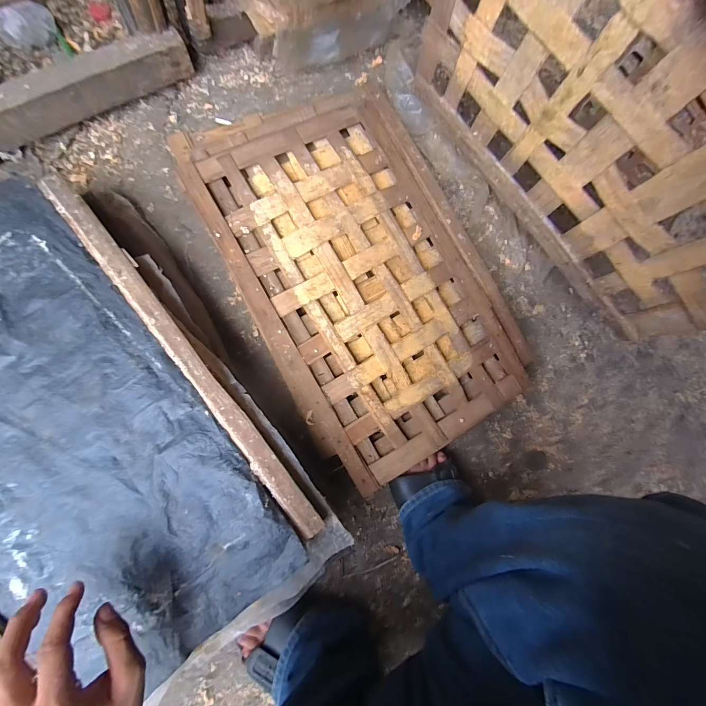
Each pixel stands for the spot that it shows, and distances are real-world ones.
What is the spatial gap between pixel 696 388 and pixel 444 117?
742 millimetres

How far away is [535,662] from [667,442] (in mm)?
685

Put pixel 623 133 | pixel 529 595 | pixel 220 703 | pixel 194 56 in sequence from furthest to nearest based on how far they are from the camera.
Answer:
pixel 194 56 → pixel 220 703 → pixel 623 133 → pixel 529 595

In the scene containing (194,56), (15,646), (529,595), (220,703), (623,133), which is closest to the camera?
(529,595)

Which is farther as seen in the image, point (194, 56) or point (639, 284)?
point (194, 56)

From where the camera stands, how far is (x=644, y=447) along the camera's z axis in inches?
24.34

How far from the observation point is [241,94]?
0.550m

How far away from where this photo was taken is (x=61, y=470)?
356mm

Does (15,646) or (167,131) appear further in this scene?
(167,131)

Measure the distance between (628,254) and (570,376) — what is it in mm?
258

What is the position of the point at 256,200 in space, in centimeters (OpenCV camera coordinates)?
(-14.0, -22.1, 47.5)

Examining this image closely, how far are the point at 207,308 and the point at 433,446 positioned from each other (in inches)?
15.69

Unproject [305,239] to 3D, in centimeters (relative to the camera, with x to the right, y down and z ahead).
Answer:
(-7.0, -16.7, 48.2)

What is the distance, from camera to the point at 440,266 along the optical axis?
52.7cm

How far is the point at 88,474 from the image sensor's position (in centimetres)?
35.6

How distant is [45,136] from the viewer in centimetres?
46.4

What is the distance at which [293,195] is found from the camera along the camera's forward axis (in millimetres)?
483

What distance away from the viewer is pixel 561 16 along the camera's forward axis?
32.6cm

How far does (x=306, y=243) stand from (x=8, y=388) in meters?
0.385

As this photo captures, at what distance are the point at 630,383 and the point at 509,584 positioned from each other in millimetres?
593

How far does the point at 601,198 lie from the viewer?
0.409 metres

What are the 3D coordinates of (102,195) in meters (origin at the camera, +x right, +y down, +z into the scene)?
(-0.341, -0.214, 0.447)

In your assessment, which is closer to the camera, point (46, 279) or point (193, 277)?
point (46, 279)
